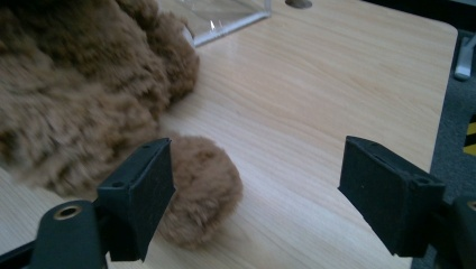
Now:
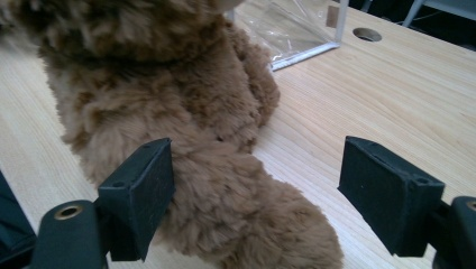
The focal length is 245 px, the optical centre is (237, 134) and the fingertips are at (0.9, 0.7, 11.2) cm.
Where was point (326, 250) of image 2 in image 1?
[222, 183]
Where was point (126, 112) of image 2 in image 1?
out of view
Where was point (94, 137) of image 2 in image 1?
out of view
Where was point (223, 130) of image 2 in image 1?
[106, 79]
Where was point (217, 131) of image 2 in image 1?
[98, 80]
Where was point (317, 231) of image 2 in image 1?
[215, 168]
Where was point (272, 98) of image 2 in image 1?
[189, 62]
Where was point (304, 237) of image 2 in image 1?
[201, 174]
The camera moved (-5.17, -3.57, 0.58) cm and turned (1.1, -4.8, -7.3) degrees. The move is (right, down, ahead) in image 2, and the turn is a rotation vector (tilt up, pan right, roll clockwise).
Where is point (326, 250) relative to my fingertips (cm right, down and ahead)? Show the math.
Same point in image 1: (222, 183)
Lens distortion: small
With the camera's turn undone = (222, 183) rotated by (-1.1, 4.8, 7.3) degrees = (236, 187)
Parallax in x = 236 - 326 = -90 px
Pixels from centre = 236 - 237 = -1 px
Depth = (focal length × move right - pixels from centre × move ahead) / parallax = (245 × (-5.17) - (-1) × 0.58) / (-90) = (-1266.65 - (-0.58)) / (-90) = -1266.07 / (-90) = 14.1 cm
Right of the camera = (x - centre x) × depth / focal length = (326 - 237) × 14.1 / 245 = 5.1 cm
Down from the camera = (y - centre y) × depth / focal length = (250 - 134) × 14.1 / 245 = 6.7 cm
From the fingertips = (right, down, depth) - fingertips = (5.1, 6.7, 14.1) - (0.9, 0.7, 11.2) = (4.2, 6.0, 2.9) cm
If I closed now, would that point be between the fingertips? no
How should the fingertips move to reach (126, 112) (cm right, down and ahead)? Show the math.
Same point in image 1: out of view, so can't triangulate
Depth by eye ≈ 12.8 cm
Right of the camera = (x - centre x) × depth / focal length = (126 - 237) × 12.8 / 245 = -5.8 cm
Down from the camera = (y - centre y) × depth / focal length = (112 - 134) × 12.8 / 245 = -1.1 cm
From the fingertips = (right, down, depth) - fingertips = (-5.8, -1.1, 12.8) - (0.9, 0.7, 11.2) = (-6.7, -1.8, 1.6) cm
If I closed now, would that point be between the fingertips? no
